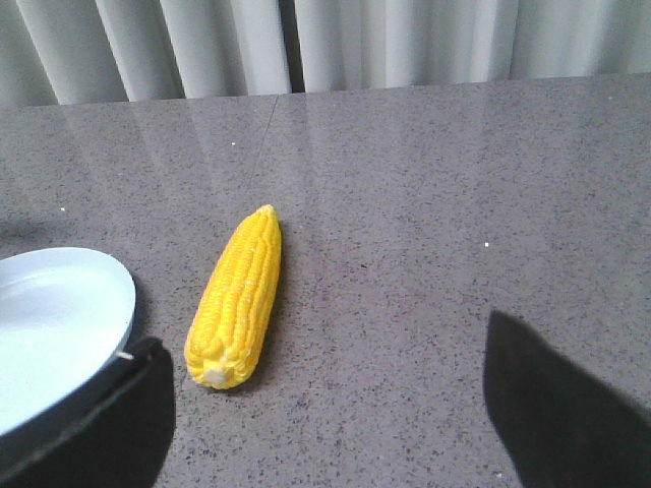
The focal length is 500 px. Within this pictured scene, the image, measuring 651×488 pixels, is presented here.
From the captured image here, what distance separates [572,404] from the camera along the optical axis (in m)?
0.08

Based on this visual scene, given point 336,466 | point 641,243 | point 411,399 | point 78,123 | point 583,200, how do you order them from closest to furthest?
point 336,466 → point 411,399 → point 641,243 → point 583,200 → point 78,123

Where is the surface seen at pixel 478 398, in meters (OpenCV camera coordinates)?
(0.098, 0.104, 0.315)

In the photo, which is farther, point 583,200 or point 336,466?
point 583,200

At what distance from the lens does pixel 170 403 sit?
11.3cm

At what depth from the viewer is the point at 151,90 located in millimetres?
740

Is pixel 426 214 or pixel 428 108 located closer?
pixel 426 214

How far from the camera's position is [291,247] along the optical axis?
0.45 metres

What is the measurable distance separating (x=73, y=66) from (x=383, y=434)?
67.9 centimetres

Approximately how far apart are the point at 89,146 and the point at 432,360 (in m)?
0.51

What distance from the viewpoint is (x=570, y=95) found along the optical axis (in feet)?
2.06

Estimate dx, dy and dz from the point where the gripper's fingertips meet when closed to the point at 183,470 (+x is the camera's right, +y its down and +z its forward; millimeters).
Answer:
(-84, 107, 179)

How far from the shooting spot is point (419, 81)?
711 mm

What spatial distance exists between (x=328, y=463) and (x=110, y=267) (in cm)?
24.2

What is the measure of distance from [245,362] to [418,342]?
0.12 meters

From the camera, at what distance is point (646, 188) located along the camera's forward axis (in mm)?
466

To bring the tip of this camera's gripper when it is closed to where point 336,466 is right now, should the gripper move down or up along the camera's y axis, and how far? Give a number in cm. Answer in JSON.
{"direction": "down", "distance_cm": 10.2}

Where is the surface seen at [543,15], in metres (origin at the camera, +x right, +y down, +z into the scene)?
(0.285, -0.279, 0.650)

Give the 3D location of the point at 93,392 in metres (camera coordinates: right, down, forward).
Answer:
(-0.040, 0.028, 0.088)

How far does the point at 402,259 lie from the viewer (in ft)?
1.38

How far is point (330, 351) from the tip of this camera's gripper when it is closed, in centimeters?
24.2

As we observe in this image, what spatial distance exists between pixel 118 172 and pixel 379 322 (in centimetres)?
37.1

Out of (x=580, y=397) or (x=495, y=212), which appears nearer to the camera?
(x=580, y=397)

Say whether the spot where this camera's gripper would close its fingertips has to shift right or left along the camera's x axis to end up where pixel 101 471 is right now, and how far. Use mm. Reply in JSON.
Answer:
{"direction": "left", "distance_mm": 39}

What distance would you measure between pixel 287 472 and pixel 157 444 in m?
0.21

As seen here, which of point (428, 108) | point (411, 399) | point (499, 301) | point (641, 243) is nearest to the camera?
point (411, 399)

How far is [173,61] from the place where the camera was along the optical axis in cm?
73.0
